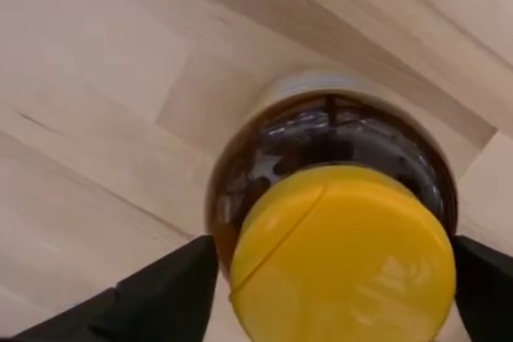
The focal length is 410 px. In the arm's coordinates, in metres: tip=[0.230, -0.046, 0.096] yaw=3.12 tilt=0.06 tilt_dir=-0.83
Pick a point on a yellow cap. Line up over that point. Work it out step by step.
Yellow cap: pixel (339, 268)
Where the gripper would land: (337, 249)
Error right in the image ≈ -0.001 m
Error up in the image ≈ 0.010 m, after correcting for the viewing angle (in raw pixels, the point is below the landing spot)
Image right, in the arm's axes = (cos(yaw), sin(yaw)) = (cos(3.12), sin(3.12)) = (-1.000, 0.022)
Image up, in the arm's axes = (-sin(yaw), cos(yaw)) = (-0.022, -1.000)
Move = error right × image right + error up × image up = -0.001 × (-1.000, 0.022) + 0.010 × (-0.022, -1.000) = (0.001, -0.010) m
Goal = tip + move = (0.230, -0.046) + (0.001, -0.010) = (0.231, -0.056) m
Length of the move = √(0.001² + (-0.010)²) = 0.010 m
Lined up to begin with (within 0.02 m)? 0.010 < 0.02, so yes
